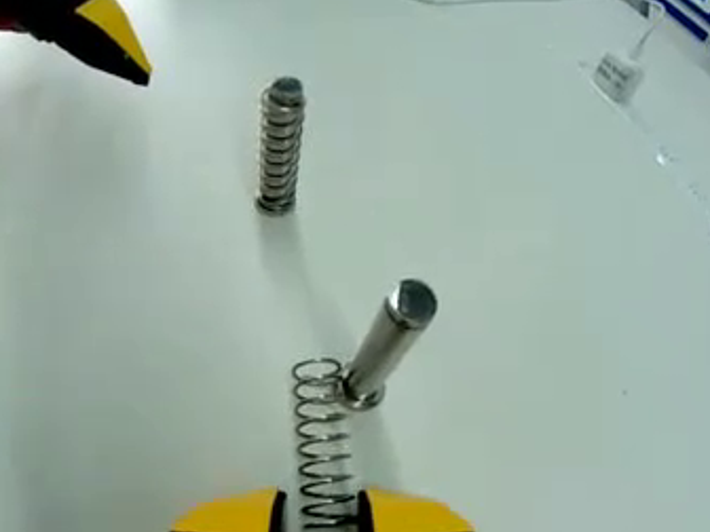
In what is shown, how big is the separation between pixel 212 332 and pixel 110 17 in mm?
136

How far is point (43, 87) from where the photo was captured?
205mm

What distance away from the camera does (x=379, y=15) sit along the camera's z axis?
0.321 metres

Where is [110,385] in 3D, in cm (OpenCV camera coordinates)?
(-7.7, 3.8, 12.3)

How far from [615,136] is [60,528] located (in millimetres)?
393

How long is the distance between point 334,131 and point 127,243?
11.4 cm

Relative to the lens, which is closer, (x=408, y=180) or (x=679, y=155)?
(x=408, y=180)

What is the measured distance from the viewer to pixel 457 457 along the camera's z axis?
13.4 centimetres

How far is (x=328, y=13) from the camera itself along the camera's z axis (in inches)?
12.11

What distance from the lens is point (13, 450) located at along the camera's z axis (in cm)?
10.1

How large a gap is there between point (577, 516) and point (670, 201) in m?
0.241

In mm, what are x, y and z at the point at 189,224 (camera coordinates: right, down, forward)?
(-65, -17, 166)

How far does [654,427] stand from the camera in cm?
15.4

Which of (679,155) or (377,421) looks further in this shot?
(679,155)

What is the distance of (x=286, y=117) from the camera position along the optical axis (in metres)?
0.138

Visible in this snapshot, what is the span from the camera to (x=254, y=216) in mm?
175

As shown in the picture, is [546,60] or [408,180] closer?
[408,180]

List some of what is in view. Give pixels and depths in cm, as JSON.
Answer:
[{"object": "loose spring", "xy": [320, 448], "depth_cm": 12.7}]
